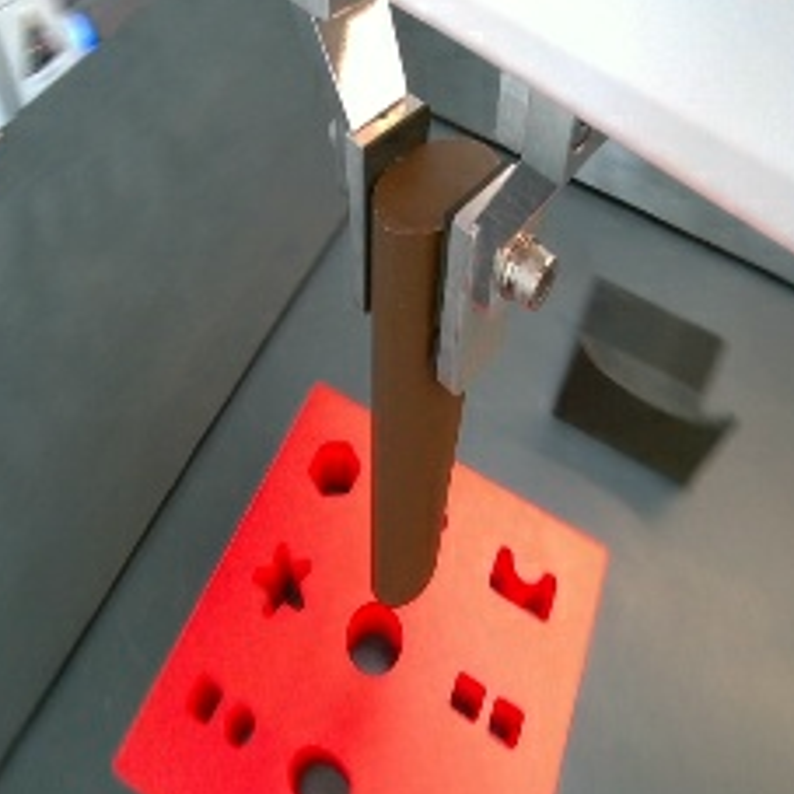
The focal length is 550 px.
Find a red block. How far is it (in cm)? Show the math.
Pixel: (456, 746)
Edges: (208, 590), (557, 777)
Apparent size = √((557 − 208)² + (777 − 590)²) = 396 px
Physical size ≈ 22.4 cm
Depth = focal length × physical size ÷ apparent size = 550 × 22.4 ÷ 396 = 31.1 cm
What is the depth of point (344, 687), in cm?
32.6
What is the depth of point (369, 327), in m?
0.503
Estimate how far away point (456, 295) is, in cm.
12.0
